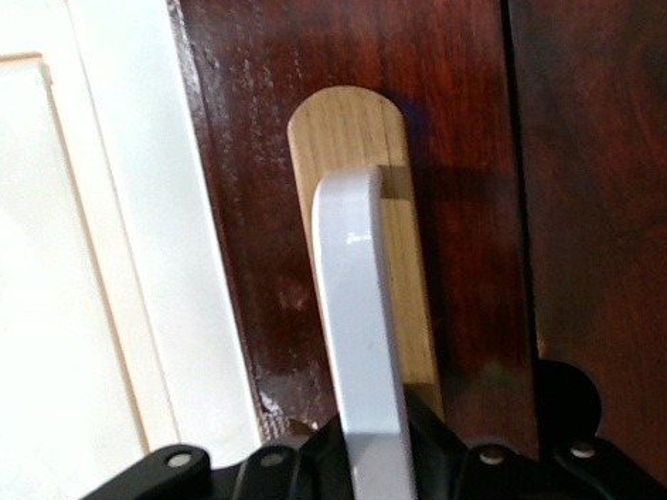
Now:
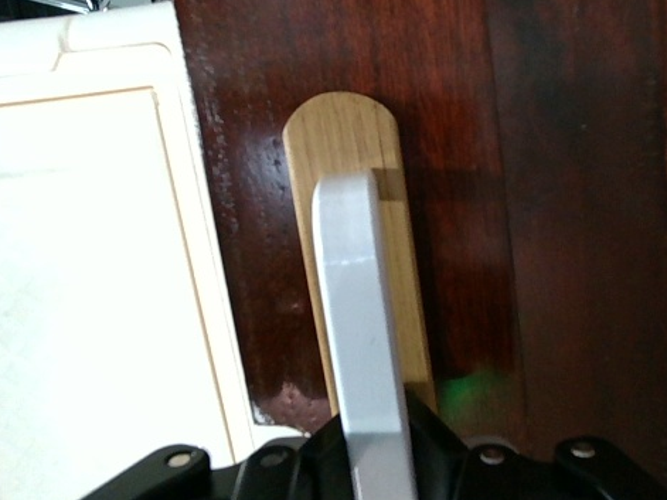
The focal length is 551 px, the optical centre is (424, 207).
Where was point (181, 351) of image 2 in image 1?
[109, 442]
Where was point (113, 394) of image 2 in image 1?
out of view
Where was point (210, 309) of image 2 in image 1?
[148, 385]
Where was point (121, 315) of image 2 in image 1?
[17, 392]
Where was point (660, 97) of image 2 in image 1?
out of view
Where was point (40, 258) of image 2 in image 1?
out of view
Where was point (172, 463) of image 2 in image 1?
on the gripper
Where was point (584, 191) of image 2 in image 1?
out of view
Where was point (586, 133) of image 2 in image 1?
out of view
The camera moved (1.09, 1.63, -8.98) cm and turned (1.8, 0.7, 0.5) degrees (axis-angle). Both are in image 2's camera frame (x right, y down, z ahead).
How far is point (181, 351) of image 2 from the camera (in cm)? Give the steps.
In image 1: (109, 442)
Lens distortion: small
Corrected for the turn = (109, 442) rotated by (-1.8, -0.7, -0.5) degrees = (98, 467)
Disparity in y = 467 − 351 = 116 px
Pixels from centre = 467 − 207 = 260 px
Depth = (focal length × move down − pixels from centre × move ahead) / disparity = (551 × 1.63 − 260 × (-8.98)) / 116 = (898.13 − (-2334.8)) / 116 = 3232.93 / 116 = 27.9 cm
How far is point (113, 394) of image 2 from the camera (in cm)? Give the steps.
In image 1: out of view, so can't triangulate
Depth ≈ 28.3 cm
